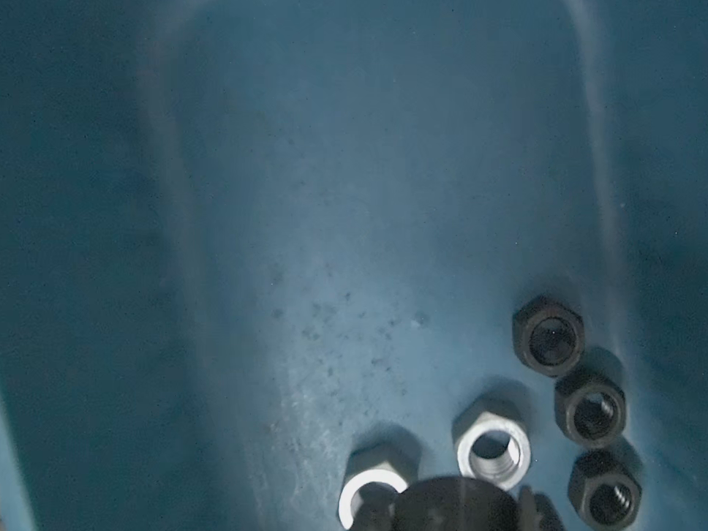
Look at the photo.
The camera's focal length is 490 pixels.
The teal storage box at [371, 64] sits 15.2cm from the camera.
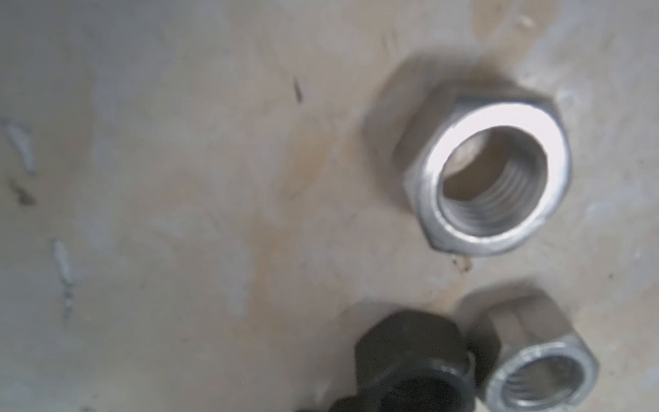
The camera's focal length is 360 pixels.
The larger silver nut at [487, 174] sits 6.1cm from the camera.
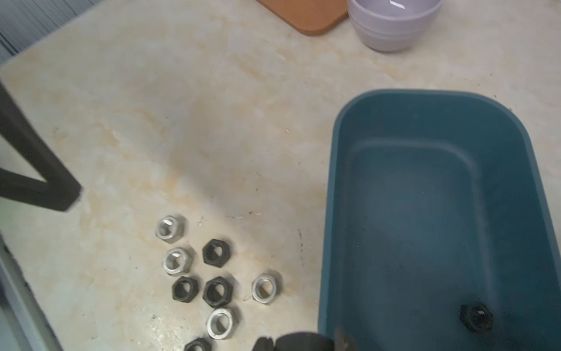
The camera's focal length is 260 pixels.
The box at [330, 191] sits 20.5cm from the camera.
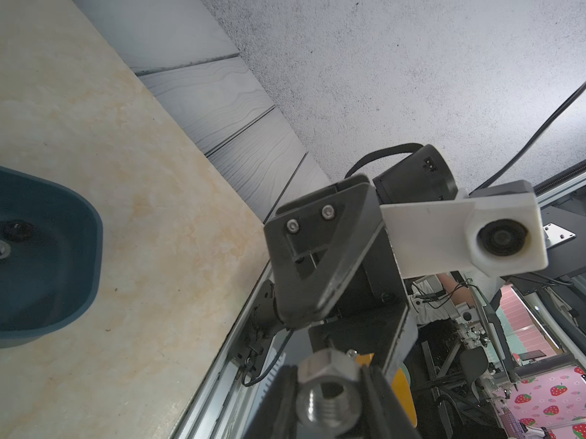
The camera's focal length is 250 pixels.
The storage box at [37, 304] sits 29.5cm from the camera.
